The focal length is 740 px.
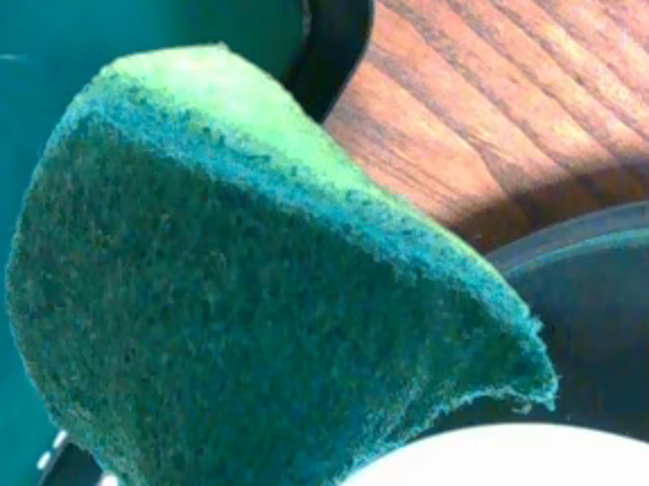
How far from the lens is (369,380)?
0.077 meters

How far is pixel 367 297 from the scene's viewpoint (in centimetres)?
7.6

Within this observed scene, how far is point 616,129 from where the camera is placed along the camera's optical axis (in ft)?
0.898

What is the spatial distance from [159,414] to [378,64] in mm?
185

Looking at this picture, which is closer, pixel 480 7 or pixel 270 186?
pixel 270 186

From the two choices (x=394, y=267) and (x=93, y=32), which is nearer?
(x=394, y=267)

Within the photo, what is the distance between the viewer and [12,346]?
0.224m

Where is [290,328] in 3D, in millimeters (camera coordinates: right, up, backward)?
(-4, -9, -76)

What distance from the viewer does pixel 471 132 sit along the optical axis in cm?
25.7

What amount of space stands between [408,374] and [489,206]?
0.196 m

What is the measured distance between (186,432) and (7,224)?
0.537 ft

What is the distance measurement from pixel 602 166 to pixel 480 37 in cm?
6.6

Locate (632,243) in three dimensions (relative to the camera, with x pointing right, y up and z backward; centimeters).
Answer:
(10.7, -0.1, -27.8)

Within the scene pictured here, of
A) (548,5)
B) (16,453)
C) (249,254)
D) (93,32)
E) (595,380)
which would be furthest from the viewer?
(595,380)

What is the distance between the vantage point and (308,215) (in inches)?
2.97

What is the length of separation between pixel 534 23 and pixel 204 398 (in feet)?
0.705

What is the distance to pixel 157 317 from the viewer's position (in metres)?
0.077

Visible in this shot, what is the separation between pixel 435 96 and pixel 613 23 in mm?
66

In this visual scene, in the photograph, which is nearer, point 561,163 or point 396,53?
point 396,53

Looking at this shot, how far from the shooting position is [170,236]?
7.5 cm

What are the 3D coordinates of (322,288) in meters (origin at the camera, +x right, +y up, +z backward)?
(-0.001, -0.005, -0.076)

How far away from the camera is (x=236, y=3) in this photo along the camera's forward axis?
22.0cm

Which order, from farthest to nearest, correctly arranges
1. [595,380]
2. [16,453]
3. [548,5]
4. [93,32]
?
[595,380] → [548,5] → [16,453] → [93,32]
